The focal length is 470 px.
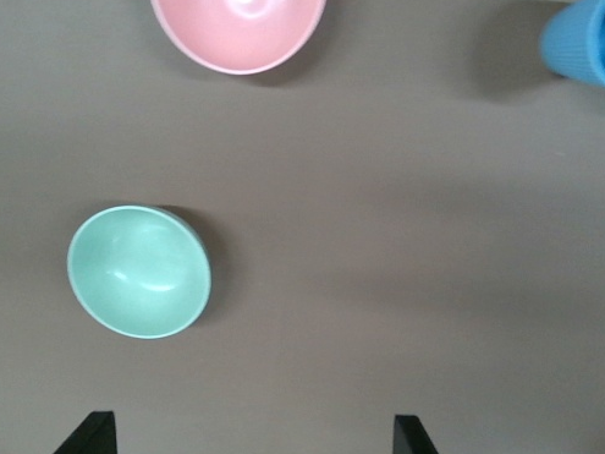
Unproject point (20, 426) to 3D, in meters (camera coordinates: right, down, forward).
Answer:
(-0.351, 0.248, 0.562)

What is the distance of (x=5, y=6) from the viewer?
0.421 m

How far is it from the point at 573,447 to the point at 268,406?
363 millimetres

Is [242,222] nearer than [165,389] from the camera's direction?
Yes

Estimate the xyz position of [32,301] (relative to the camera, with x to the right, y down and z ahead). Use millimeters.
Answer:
(-299, 82, 510)

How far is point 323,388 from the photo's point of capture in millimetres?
531

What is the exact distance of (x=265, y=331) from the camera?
51.1cm

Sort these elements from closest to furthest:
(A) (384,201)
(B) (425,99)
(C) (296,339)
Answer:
1. (B) (425,99)
2. (A) (384,201)
3. (C) (296,339)

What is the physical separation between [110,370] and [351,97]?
0.401 meters

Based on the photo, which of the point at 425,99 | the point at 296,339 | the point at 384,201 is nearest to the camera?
the point at 425,99

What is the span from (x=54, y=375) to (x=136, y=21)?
0.401 metres

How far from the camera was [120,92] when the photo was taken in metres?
0.441

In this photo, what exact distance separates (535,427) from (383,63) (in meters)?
0.441

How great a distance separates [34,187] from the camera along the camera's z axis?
470 millimetres

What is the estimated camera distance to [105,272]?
47.1cm

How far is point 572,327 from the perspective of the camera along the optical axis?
499mm

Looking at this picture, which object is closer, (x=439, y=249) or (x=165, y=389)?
(x=439, y=249)

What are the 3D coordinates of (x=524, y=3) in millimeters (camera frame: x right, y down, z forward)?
(187, -188, 411)

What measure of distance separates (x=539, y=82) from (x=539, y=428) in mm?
384

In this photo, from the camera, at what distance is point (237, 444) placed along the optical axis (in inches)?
22.04

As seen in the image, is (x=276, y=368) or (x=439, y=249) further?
(x=276, y=368)

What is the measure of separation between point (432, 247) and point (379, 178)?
0.296ft

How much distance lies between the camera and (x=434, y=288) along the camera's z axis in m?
0.490
